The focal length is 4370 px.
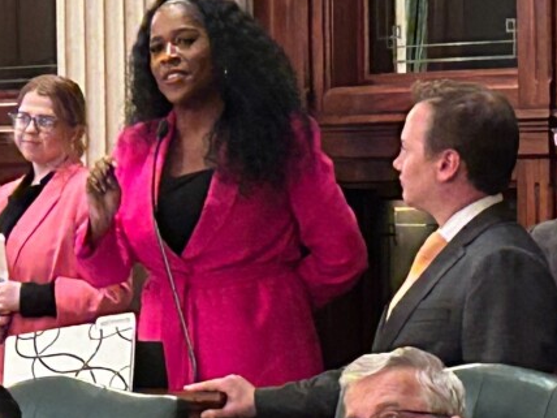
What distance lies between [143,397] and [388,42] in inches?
167

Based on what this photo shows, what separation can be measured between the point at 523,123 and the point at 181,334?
1.60m

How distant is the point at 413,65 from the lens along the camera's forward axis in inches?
456

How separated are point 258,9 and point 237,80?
8.12 ft

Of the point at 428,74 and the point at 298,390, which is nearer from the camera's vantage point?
the point at 298,390

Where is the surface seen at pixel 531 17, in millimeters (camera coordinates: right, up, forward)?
(627, 474, 10836)

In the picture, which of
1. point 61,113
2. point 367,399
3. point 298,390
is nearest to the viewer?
point 367,399

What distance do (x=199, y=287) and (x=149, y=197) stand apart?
228 millimetres

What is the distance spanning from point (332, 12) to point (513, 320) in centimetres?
420

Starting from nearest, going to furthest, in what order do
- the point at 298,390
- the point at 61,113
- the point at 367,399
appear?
the point at 367,399 → the point at 298,390 → the point at 61,113

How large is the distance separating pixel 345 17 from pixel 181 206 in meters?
2.45

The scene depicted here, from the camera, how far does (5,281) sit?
10033mm

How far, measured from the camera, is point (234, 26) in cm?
941

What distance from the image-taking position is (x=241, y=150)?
9203 mm

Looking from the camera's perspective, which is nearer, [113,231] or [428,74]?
[113,231]

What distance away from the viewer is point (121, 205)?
372 inches

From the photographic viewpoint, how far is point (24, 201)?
34.0ft

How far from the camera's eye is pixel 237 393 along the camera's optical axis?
8647mm

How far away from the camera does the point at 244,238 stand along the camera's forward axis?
30.5 feet

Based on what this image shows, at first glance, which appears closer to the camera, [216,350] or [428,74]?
[216,350]

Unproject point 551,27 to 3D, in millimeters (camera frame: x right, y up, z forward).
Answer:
(671, 445, 10766)

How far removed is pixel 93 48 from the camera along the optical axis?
12.0 meters

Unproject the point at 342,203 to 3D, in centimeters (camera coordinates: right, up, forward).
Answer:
(14, 1, 942)
